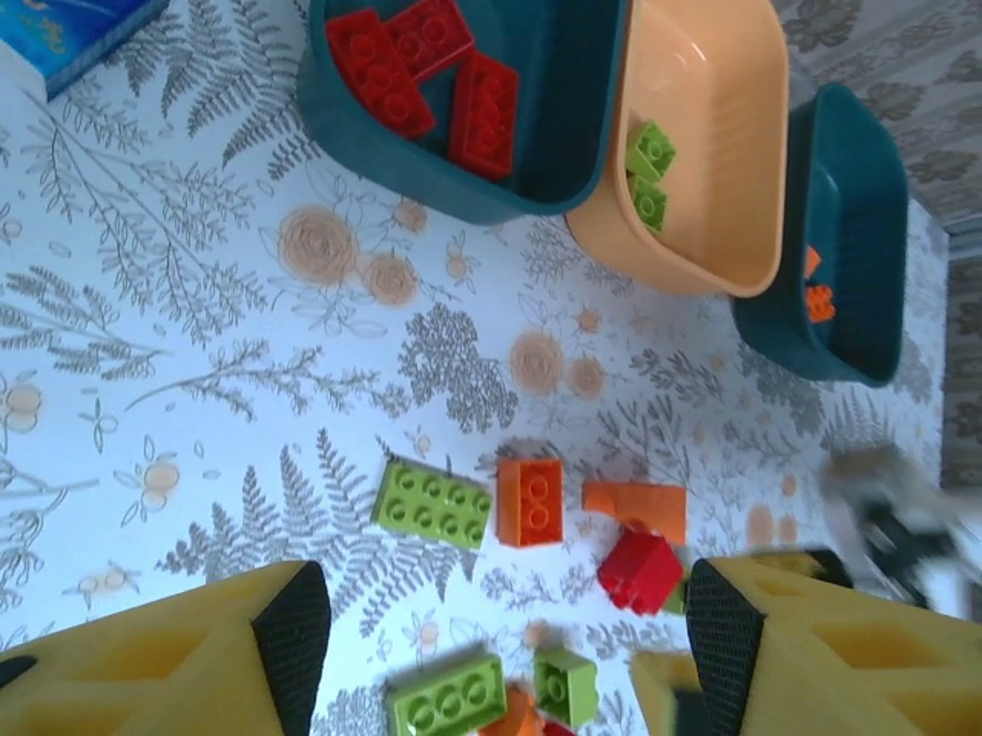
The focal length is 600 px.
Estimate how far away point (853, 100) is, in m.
0.509
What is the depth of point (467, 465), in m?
0.337
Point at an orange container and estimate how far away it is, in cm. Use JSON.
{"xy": [708, 60], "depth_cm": 48.1}
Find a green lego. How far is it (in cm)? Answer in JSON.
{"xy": [568, 696], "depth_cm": 33.4}
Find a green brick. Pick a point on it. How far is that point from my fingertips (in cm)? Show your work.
Where the fingertips would meet: at (507, 587), depth ≈ 9.4 cm
Green brick: at (431, 505), depth ≈ 31.3 cm
Forward = object depth − fingertip depth = 31.3 − 9.4 = 21.9 cm
Right of the fingertips ≈ -3.5 cm
Down from the fingertips ≈ 3.7 cm
Distance = √(forward² + right² + down²) = √(21.9² + (-3.5)² + 3.7²) = 22.5 cm
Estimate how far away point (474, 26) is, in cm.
36.3
